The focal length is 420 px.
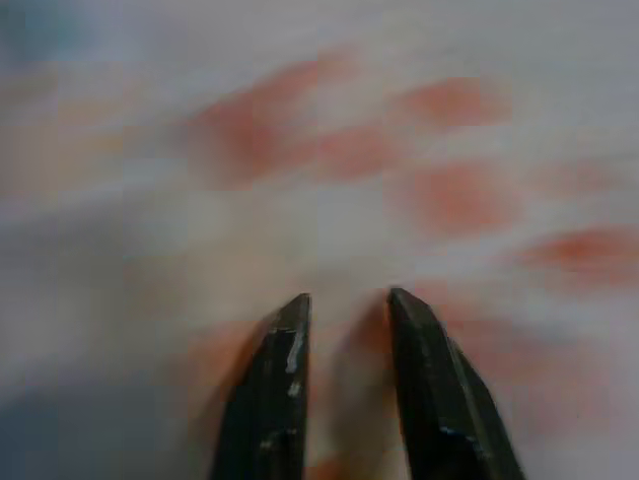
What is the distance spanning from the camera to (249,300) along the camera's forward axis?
0.372 ft

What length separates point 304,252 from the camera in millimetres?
115

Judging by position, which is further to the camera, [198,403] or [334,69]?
[334,69]

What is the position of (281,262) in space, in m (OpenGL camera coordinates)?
(-0.011, -0.006, -0.116)

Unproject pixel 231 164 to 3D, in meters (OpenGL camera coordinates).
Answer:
(-0.027, 0.023, -0.127)

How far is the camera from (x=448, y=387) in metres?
0.074

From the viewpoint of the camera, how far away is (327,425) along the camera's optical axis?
0.322 ft

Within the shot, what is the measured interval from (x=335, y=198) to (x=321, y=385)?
0.174 feet

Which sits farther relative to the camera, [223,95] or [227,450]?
[223,95]

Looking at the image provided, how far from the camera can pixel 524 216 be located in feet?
0.382

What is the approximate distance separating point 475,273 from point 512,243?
0.014 m

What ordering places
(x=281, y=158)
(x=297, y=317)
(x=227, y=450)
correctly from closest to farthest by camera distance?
(x=227, y=450)
(x=297, y=317)
(x=281, y=158)

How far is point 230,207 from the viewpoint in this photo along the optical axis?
0.122 metres

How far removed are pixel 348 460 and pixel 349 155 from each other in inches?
3.36

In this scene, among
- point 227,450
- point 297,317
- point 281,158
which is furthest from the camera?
point 281,158

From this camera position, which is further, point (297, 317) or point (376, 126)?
point (376, 126)

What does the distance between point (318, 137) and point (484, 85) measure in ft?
0.205

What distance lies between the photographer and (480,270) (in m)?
0.111

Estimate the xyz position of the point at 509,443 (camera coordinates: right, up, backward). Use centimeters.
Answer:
(3.1, -3.3, -6.5)

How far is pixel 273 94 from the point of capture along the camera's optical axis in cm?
13.6

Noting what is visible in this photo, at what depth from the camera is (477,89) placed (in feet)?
0.465

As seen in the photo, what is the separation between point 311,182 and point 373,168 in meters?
0.020

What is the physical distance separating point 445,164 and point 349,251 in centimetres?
4.2
